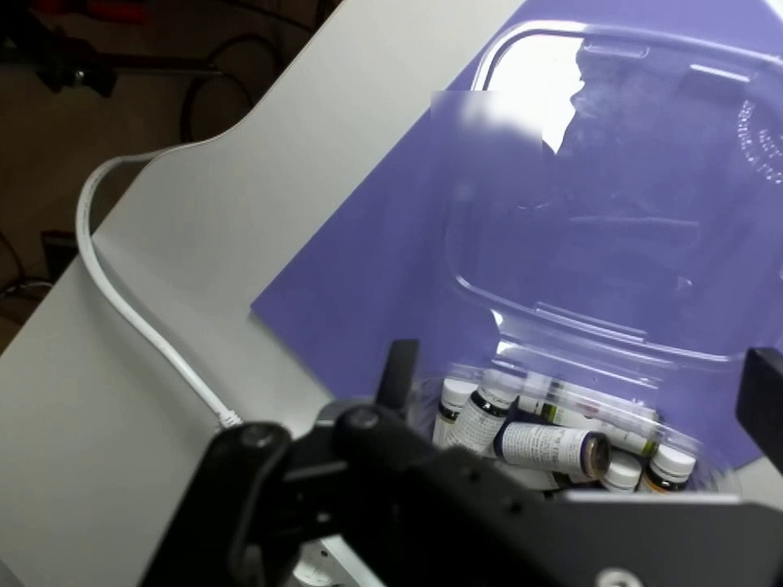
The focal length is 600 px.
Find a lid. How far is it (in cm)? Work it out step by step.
Position in the image: (674, 463)
Edges: (654, 455), (691, 473)
Span in pixels = √((691 - 654)² + (473 - 455)²) = 41 px
Actual span ≈ 2.2 cm
Distance from the camera = focal length · actual span / span in pixels = 600 · 2.2 / 41 = 32.2 cm
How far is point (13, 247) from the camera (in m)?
1.581
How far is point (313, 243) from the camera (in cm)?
37.2
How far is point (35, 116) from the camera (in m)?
1.418
